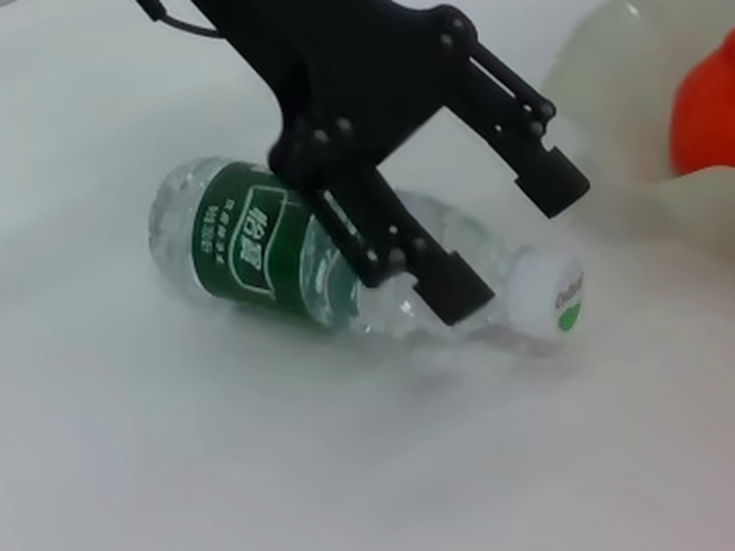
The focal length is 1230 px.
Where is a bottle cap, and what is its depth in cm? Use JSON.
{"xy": [546, 288], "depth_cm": 44.3}
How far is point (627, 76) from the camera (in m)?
0.554
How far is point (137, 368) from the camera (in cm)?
51.4
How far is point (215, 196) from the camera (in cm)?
50.5
